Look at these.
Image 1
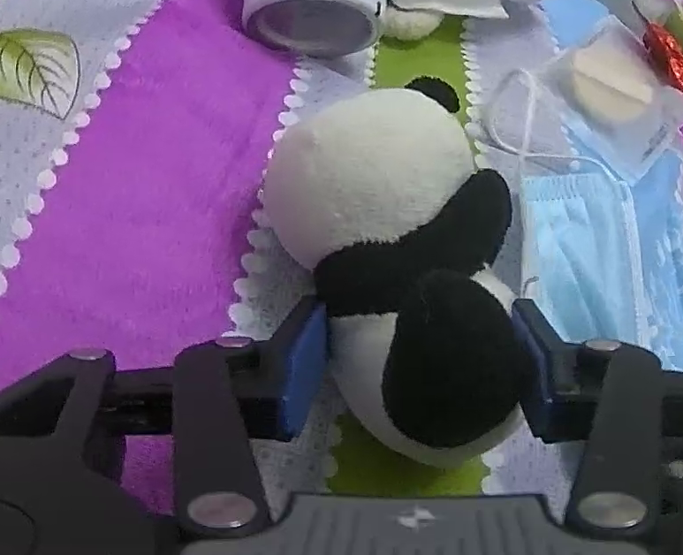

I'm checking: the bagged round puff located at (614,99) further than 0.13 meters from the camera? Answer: yes
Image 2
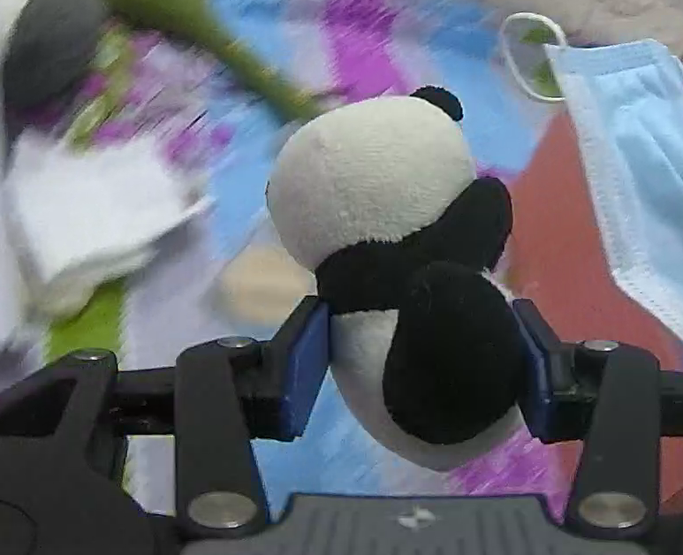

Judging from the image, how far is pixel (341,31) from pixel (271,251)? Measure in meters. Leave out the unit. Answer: 0.330
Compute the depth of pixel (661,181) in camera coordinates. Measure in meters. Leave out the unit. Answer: 0.212
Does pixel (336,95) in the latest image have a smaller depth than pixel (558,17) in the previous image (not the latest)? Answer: no
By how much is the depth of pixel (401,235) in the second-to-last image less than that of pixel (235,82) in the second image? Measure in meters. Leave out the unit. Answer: 0.389
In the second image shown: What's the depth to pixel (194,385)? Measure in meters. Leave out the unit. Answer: 0.092
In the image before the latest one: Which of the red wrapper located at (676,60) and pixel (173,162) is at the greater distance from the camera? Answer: red wrapper located at (676,60)
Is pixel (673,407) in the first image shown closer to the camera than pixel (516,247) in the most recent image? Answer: yes
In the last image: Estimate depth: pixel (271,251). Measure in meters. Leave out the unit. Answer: 0.407
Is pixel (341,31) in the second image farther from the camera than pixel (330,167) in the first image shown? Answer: yes
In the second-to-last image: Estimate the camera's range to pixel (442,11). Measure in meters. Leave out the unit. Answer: 0.308
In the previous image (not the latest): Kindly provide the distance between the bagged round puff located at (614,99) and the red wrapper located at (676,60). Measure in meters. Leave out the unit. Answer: 0.099
